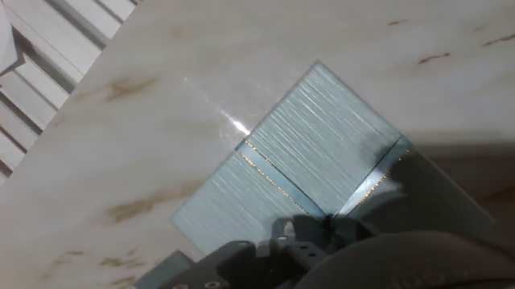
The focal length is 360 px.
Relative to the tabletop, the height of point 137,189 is 0 mm.
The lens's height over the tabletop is 306 mm.
